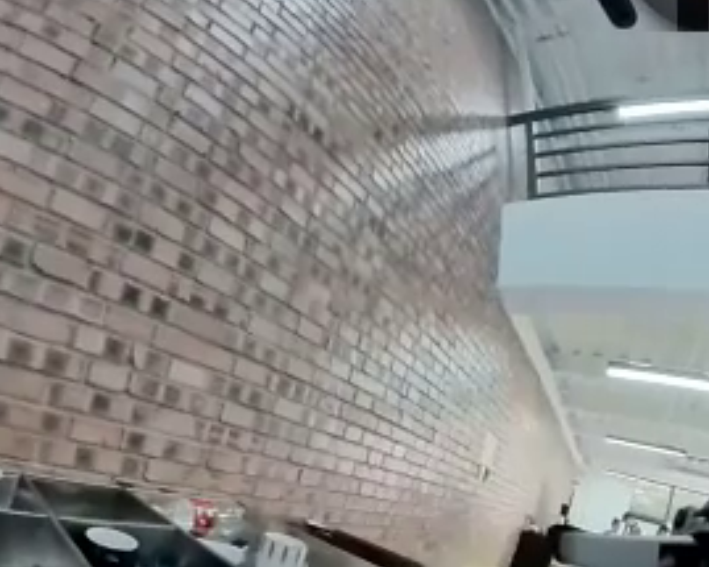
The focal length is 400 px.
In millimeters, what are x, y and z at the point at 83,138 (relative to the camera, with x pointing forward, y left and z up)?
(708, 512, 337)

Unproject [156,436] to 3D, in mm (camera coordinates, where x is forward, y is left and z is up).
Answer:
(744, 419, -322)

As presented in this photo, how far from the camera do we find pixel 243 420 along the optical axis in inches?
37.70

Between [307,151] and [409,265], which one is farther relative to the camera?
[409,265]

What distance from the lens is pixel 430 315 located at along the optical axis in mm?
1913

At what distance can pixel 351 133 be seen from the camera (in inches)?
59.44

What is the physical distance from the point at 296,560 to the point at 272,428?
52.0 cm

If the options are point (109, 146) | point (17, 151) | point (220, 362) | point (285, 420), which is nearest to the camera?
point (17, 151)

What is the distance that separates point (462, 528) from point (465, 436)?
70.1 centimetres

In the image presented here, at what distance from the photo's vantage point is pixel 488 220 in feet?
9.018

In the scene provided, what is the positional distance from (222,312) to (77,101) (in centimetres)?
57.7

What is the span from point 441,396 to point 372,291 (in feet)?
2.614

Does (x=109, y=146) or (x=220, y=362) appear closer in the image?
(x=109, y=146)

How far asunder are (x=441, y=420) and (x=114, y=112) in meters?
1.873

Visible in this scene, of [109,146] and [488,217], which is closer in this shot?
[109,146]

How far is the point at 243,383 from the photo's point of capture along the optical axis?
971 mm

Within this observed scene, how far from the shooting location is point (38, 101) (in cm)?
63.9

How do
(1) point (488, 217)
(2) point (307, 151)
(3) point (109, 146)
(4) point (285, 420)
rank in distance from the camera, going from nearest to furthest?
(3) point (109, 146) → (4) point (285, 420) → (2) point (307, 151) → (1) point (488, 217)

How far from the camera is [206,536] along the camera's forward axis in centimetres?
66.1

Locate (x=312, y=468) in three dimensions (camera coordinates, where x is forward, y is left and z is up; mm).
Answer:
(1169, 106, -569)

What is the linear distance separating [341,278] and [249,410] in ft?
1.827

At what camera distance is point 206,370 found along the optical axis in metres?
0.881

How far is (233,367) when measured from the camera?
0.949m
